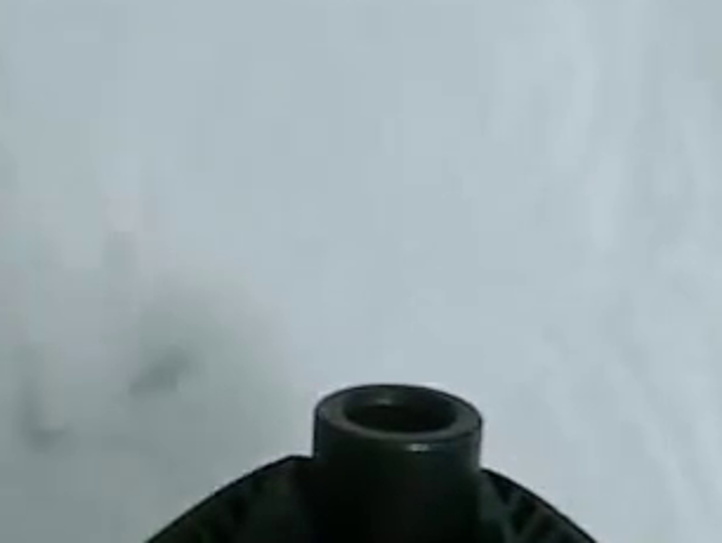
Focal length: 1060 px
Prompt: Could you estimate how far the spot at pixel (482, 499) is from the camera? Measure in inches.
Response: Approximately 5.0 in.

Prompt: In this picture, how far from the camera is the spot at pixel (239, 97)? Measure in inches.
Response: The spot at pixel (239, 97) sits about 7.4 in away.

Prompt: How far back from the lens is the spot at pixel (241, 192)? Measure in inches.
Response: Close to 7.3 in.

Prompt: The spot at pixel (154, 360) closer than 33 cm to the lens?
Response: yes

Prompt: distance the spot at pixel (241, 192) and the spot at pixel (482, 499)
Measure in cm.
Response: The distance is about 7.9 cm.

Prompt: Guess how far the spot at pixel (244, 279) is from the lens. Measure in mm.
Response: 182 mm.

